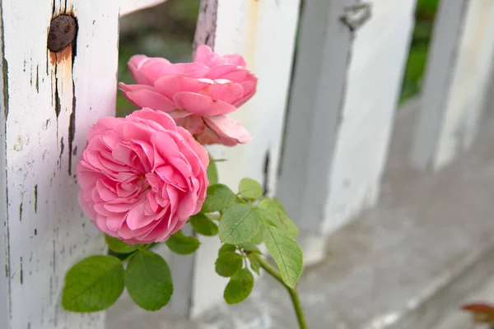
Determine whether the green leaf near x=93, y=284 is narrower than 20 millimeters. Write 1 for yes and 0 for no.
0
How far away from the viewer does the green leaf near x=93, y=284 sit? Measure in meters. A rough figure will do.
0.61 meters
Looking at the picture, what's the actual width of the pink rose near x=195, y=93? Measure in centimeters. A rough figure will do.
6 centimeters
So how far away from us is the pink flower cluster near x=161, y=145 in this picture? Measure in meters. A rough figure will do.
0.53 meters
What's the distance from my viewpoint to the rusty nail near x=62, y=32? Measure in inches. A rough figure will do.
21 inches
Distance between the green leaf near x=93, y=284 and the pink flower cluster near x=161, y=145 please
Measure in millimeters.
120 millimeters
